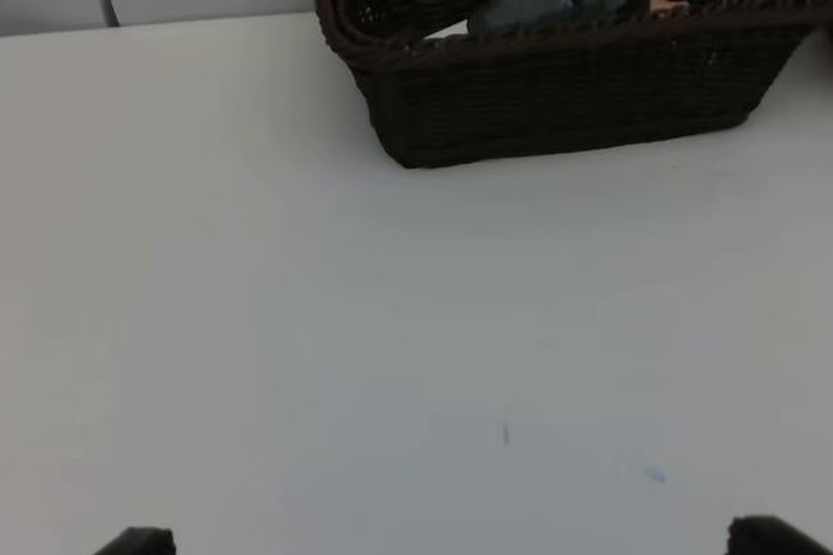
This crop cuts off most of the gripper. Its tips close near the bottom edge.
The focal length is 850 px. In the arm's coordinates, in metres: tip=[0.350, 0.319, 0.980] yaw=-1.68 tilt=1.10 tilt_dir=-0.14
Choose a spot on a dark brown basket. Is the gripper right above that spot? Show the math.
Dark brown basket: pixel (559, 97)
Spot straight below the gripper: below the picture
Error right in the picture ~ 0.077 m
Error up in the picture ~ 0.335 m
Picture right, in the arm's axes = (cos(yaw), sin(yaw)) = (cos(-1.68), sin(-1.68)) = (-0.109, -0.994)
Picture up, in the arm's axes = (-sin(yaw), cos(yaw)) = (0.994, -0.109)
Move = error right * picture right + error up * picture up = 0.077 * (-0.109, -0.994) + 0.335 * (0.994, -0.109) = (0.325, -0.113) m
New position = tip + move = (0.350, 0.319) + (0.325, -0.113) = (0.675, 0.206) m
Length of the move = sqrt(0.325**2 + (-0.113)**2) = 0.344 m
Lined up (within 0.02 m)? 0.344 >= 0.02, so no
